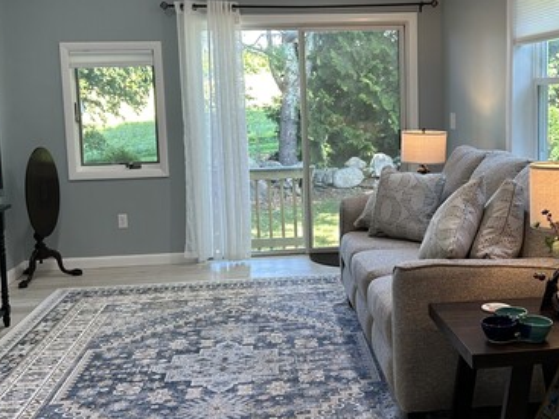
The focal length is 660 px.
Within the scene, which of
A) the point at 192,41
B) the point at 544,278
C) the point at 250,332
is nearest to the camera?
the point at 544,278

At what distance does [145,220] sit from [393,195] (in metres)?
2.45

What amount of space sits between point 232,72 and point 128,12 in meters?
0.95

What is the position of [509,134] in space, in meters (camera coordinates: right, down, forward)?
(1.42, -0.46, 3.94)

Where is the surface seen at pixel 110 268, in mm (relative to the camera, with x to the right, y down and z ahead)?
(-1368, 476, 5639)

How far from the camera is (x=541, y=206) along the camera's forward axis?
224 cm

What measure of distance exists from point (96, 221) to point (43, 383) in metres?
2.38

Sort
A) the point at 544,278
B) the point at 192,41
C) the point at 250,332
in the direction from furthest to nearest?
the point at 192,41
the point at 250,332
the point at 544,278

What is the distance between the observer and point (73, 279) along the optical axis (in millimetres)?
5366

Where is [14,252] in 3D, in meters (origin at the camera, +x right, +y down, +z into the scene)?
(-2.06, 0.32, 5.47)

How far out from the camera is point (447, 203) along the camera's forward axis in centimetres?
309

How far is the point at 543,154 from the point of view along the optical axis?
146 inches

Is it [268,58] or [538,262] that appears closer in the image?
[538,262]

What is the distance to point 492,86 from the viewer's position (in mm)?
4243

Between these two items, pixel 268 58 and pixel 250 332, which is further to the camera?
pixel 268 58

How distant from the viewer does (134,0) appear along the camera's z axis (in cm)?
535

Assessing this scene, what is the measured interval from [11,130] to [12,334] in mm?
1974

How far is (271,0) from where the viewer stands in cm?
537

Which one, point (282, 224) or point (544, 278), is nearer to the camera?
point (544, 278)

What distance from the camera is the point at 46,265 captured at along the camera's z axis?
18.6 ft

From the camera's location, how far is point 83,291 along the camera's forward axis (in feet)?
16.3

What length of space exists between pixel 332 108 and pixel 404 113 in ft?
2.03

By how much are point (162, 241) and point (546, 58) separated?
11.2 feet
